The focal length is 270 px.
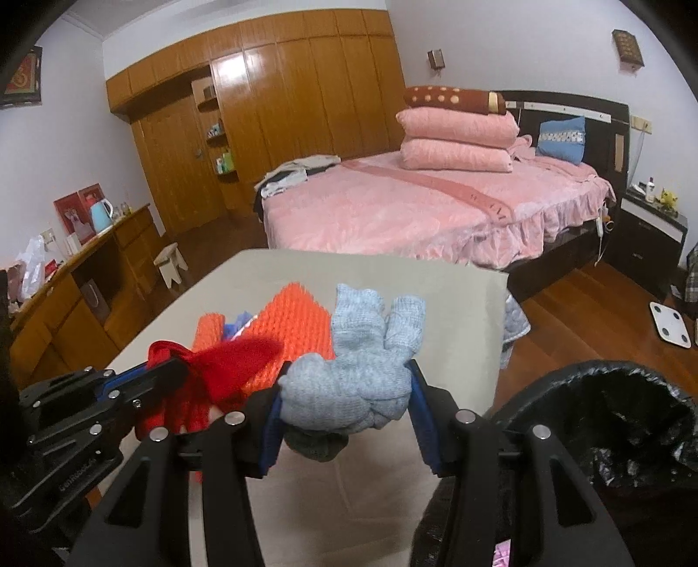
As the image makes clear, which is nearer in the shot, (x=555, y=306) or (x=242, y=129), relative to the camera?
(x=555, y=306)

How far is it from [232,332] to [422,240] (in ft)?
1.785

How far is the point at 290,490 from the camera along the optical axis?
18.1cm

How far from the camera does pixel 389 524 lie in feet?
0.481

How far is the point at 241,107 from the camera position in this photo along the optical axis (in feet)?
7.396

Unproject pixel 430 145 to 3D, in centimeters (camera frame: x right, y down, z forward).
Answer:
(40.7, -76.7, 114.4)

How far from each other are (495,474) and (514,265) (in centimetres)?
93.9

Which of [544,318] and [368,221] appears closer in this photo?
[368,221]

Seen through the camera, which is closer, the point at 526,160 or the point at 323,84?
the point at 526,160

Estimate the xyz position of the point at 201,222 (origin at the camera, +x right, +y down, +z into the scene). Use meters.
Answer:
(-2.044, -1.051, 3.215)

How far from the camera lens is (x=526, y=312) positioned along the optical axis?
0.930m

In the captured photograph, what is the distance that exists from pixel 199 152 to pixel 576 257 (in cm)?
393.8

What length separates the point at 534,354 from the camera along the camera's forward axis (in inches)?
30.62

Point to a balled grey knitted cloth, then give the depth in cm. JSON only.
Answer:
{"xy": [361, 362], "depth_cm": 9.9}

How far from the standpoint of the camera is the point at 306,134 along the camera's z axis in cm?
270.3

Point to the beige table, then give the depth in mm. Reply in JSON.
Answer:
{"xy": [458, 297], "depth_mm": 349}

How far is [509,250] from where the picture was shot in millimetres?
775

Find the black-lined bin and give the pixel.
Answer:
(611, 418)

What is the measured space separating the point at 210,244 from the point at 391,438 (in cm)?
276.2

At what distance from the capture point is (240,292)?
1.540 feet
